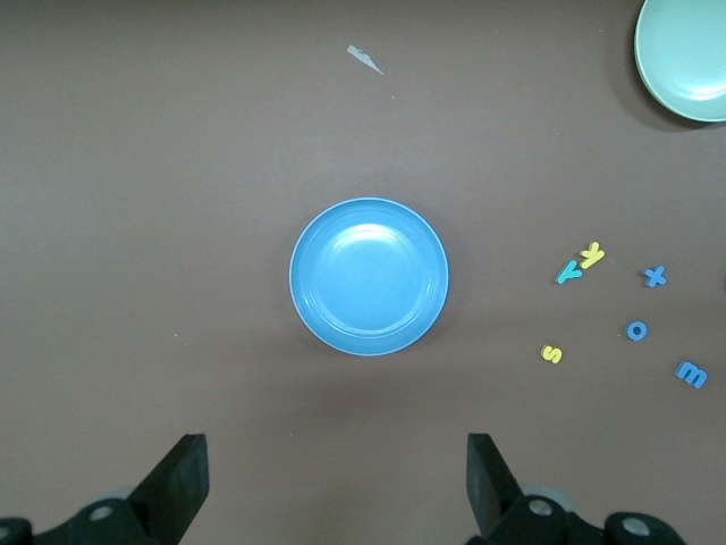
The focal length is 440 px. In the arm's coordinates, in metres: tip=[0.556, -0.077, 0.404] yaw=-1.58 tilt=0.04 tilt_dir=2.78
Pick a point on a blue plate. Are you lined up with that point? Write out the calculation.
Blue plate: pixel (369, 269)
Going straight down, the gripper lands at: (363, 286)
Offset right in the image ~ 0.009 m
Offset up in the image ~ 0.022 m
Image right, in the arm's axes = (cos(yaw), sin(yaw)) = (cos(-1.58), sin(-1.58)) = (-0.009, -1.000)
Image up, in the arm's axes = (-sin(yaw), cos(yaw)) = (1.000, -0.009)
Move = offset right * image right + offset up * image up = 0.009 * (-0.009, -1.000) + 0.022 * (1.000, -0.009) = (0.022, -0.009) m
New position = tip + move = (0.556, -0.077) + (0.022, -0.009) = (0.578, -0.086) m
Distance to move = sqrt(0.022**2 + (-0.009)**2) = 0.024 m
Lined up (within 0.02 m)? 0.024 >= 0.02, so no
